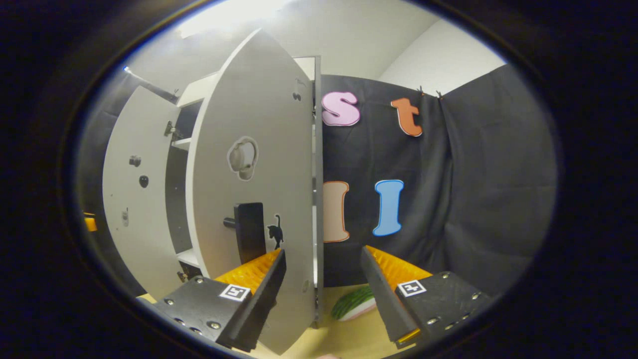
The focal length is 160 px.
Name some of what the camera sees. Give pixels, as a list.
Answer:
- dark handle (248,232)

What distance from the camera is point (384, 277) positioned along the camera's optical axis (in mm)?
85

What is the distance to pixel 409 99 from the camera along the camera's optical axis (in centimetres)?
74.3

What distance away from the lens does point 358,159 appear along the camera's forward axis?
2.390 ft

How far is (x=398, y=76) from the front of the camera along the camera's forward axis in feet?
4.245

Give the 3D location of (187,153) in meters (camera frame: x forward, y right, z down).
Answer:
(0.442, -0.504, -0.130)

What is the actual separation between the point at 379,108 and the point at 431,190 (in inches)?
22.88

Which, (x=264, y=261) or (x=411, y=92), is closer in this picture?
(x=264, y=261)

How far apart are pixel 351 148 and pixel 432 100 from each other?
0.755m

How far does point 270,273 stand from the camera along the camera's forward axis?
3.78 inches

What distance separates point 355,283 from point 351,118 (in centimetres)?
104.4

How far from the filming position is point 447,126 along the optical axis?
71.6cm

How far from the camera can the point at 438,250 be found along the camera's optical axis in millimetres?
747

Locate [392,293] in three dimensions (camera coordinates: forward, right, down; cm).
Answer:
(6.5, 4.3, 7.3)

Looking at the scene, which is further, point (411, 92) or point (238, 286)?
point (411, 92)

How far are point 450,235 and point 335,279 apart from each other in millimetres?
748

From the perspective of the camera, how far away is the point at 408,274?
0.264 feet

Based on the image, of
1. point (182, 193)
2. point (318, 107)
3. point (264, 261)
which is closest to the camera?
point (264, 261)
